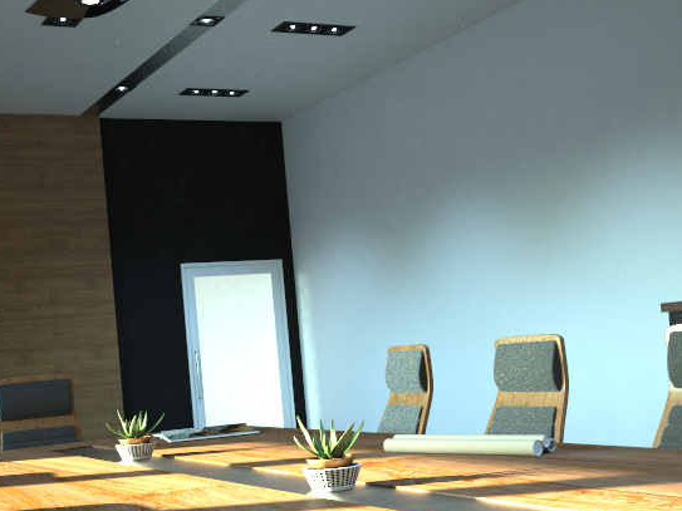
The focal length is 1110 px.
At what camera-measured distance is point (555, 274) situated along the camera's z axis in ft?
28.2

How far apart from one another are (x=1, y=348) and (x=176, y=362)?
6.04ft

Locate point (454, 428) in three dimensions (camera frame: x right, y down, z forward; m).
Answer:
(1.01, 1.55, 9.85)

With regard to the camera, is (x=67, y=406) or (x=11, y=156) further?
(x=11, y=156)

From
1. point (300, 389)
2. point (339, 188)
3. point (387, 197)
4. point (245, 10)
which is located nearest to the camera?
point (245, 10)

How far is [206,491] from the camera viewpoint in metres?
2.84

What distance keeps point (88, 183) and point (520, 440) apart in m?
8.95

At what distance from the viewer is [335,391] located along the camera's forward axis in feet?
38.5

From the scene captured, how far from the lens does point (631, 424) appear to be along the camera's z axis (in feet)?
26.0

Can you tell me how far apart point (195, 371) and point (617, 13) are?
5.97 m

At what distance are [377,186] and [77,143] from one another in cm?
311

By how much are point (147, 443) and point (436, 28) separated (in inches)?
244

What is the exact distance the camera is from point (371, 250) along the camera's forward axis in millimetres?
11012

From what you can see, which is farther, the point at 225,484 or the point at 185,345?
the point at 185,345

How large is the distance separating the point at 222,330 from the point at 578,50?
17.5ft

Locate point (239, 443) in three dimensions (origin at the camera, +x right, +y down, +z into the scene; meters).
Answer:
(-0.40, 0.73, 4.28)

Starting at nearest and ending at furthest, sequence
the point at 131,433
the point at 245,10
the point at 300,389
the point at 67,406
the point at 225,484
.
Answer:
the point at 225,484
the point at 131,433
the point at 67,406
the point at 245,10
the point at 300,389

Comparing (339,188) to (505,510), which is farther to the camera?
(339,188)

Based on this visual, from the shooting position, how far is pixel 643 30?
7.73 meters

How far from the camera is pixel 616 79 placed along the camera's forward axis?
7973mm

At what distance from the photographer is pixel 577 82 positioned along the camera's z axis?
8.33 meters

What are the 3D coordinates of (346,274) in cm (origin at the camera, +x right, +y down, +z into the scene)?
(5, 20, 1148)

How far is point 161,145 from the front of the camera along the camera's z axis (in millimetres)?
11924
